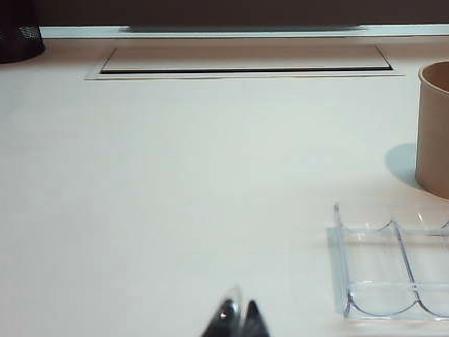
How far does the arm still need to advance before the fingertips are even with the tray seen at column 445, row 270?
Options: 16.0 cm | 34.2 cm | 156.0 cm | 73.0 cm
16.0 cm
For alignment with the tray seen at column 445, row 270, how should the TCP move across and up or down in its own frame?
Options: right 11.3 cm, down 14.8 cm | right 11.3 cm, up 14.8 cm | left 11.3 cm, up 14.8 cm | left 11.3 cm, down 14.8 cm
right 11.3 cm, down 14.8 cm
